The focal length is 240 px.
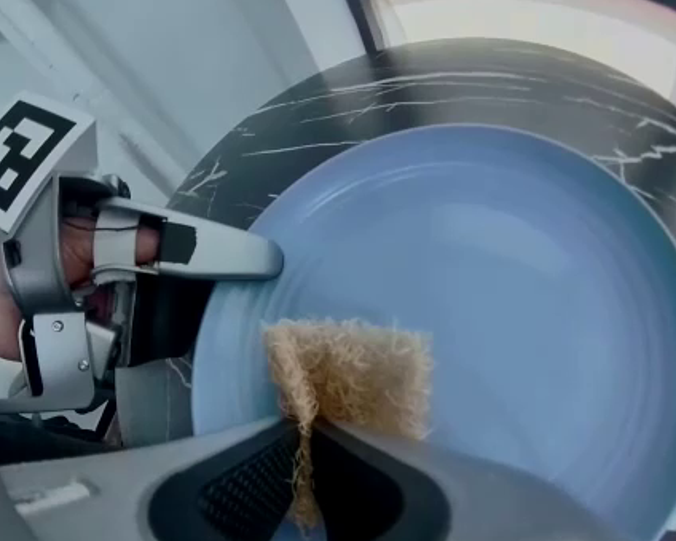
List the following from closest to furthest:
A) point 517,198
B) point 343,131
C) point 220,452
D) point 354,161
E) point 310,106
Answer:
point 220,452, point 517,198, point 354,161, point 343,131, point 310,106

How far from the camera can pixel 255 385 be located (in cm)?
12.2

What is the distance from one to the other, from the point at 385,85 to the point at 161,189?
0.981 metres

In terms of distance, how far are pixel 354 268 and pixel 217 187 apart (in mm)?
258

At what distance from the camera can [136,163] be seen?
717 mm

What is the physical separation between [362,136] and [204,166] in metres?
0.296

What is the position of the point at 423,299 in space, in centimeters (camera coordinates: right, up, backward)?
(4.4, -1.4, -12.2)

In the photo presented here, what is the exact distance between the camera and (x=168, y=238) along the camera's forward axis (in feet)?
0.318

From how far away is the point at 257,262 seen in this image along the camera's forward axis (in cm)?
13.5

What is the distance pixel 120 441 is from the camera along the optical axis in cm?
13.5

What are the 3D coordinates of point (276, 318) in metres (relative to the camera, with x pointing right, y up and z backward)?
(-0.038, -0.029, -0.143)

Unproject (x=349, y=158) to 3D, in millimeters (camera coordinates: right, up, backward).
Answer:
(9, 75, -156)

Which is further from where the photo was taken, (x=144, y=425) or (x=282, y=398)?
(x=144, y=425)

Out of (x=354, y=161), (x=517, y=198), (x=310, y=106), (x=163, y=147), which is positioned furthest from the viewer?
(x=163, y=147)

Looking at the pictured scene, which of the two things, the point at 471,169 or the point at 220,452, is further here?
the point at 471,169

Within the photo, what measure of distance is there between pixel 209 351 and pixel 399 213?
0.467ft

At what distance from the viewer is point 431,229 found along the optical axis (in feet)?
0.462

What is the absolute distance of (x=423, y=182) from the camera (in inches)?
5.96

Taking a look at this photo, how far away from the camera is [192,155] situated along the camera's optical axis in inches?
36.14

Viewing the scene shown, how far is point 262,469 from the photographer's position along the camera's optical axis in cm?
6.5

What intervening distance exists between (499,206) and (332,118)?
0.787 feet

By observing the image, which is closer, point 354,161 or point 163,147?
point 354,161

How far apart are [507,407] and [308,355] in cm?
9.2
